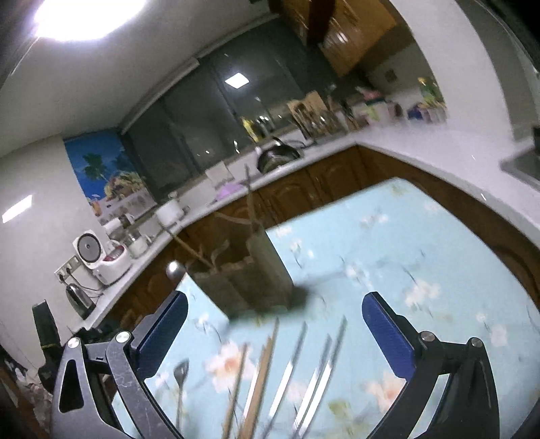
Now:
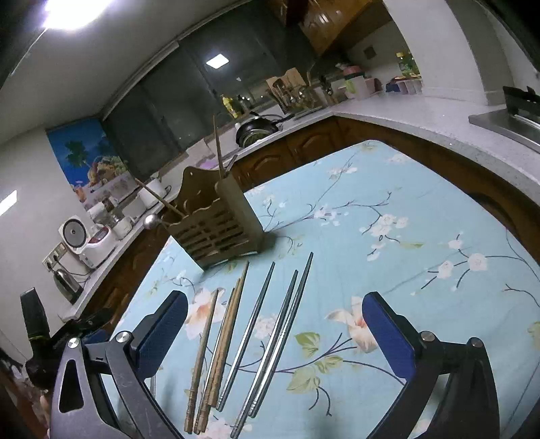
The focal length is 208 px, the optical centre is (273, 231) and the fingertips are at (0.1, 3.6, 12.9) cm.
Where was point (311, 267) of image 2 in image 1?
[344, 335]
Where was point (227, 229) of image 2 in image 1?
[256, 285]
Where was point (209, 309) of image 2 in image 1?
[237, 364]
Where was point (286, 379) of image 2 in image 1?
out of view
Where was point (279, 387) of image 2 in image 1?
out of view
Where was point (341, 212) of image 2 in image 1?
[374, 272]
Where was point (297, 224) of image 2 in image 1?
[329, 281]
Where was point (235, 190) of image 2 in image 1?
[265, 244]
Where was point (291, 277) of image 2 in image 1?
[324, 342]
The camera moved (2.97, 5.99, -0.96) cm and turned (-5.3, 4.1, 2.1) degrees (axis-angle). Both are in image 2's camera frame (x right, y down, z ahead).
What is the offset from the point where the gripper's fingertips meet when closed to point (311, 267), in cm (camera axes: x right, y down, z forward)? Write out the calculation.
Match in image 1: (344, 335)
Lens distortion: too large to triangulate
Depth by eye: about 25.3 cm
Right of the camera = (x - centre x) * depth / focal length = (311 - 273) * 25.3 / 208 = 4.6 cm
Down from the camera = (y - centre y) * depth / focal length = (267 - 231) * 25.3 / 208 = 4.4 cm
Offset = (right, down, depth) - fingertips = (4.6, 4.4, 25.3) - (0.1, 3.6, 12.9) = (4.5, 0.8, 12.4) cm
Is that point where the fingertips would close? no
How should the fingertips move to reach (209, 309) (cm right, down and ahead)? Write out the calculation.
Match in image 1: (237, 364)
Lens distortion: too large to triangulate
Depth by eye: about 28.0 cm
Right of the camera: about -9.5 cm
Down from the camera: about 11.4 cm
Offset = (right, down, depth) - fingertips = (-9.5, 11.4, 28.0) - (0.1, 3.6, 12.9) = (-9.6, 7.8, 15.1) cm
Is that point where the fingertips would close? no
